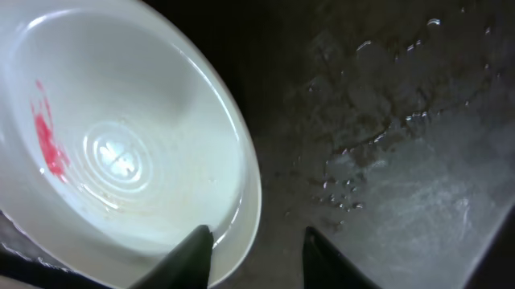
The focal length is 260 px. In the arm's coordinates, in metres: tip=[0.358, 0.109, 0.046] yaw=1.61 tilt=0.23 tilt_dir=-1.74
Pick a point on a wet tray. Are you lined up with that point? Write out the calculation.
Wet tray: pixel (403, 160)
Going straight down, the gripper lands at: (276, 174)
Gap right in the picture: about 0.060 m
Gap up in the picture: about 0.016 m
Picture right, in the arm's axes = (cos(yaw), sin(yaw)) = (cos(1.61), sin(1.61)) = (-0.039, 0.999)
Picture up, in the arm's axes = (-sin(yaw), cos(yaw)) = (-0.999, -0.039)
Move = gap right * picture right + gap up * picture up = 0.060 * (-0.039, 0.999) + 0.016 * (-0.999, -0.039) = (-0.018, 0.059) m
New position = tip + move = (0.358, 0.109) + (-0.018, 0.059) = (0.340, 0.168) m
Length of the move = sqrt((-0.018)^2 + 0.059^2) = 0.062 m
Lined up (within 0.02 m)? 0.062 >= 0.02, so no
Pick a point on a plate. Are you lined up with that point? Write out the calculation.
Plate: pixel (121, 144)
Going straight down, the gripper lands at: (276, 174)
Gap right in the picture: about -0.093 m
Gap up in the picture: about 0.009 m
Picture right, in the arm's axes = (cos(yaw), sin(yaw)) = (cos(1.61), sin(1.61)) = (-0.039, 0.999)
Picture up, in the arm's axes = (-sin(yaw), cos(yaw)) = (-0.999, -0.039)
Move = gap right * picture right + gap up * picture up = -0.093 * (-0.039, 0.999) + 0.009 * (-0.999, -0.039) = (-0.005, -0.093) m
New position = tip + move = (0.358, 0.109) + (-0.005, -0.093) = (0.353, 0.016) m
Length of the move = sqrt((-0.005)^2 + (-0.093)^2) = 0.093 m
Lined up (within 0.02 m)? 0.093 >= 0.02, so no
